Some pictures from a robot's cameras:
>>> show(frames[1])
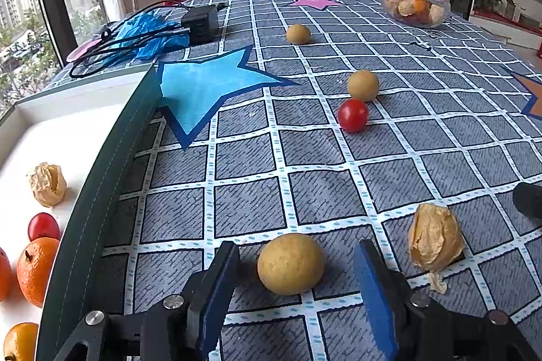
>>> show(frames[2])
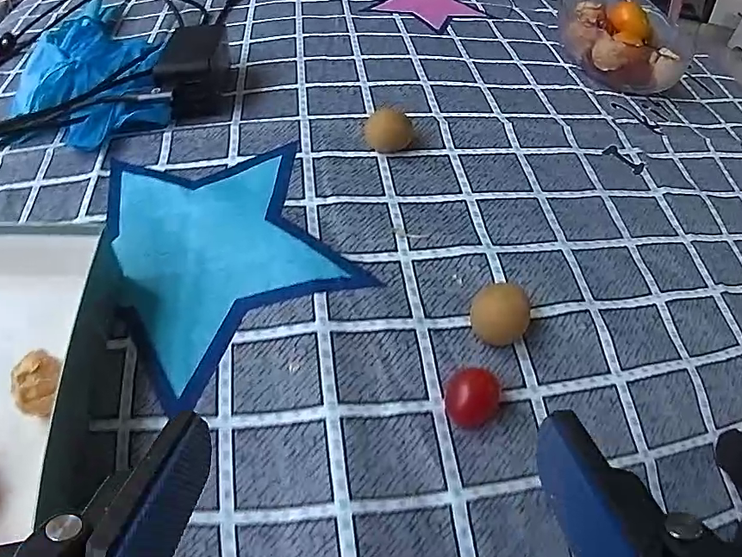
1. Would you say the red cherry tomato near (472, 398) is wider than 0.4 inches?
yep
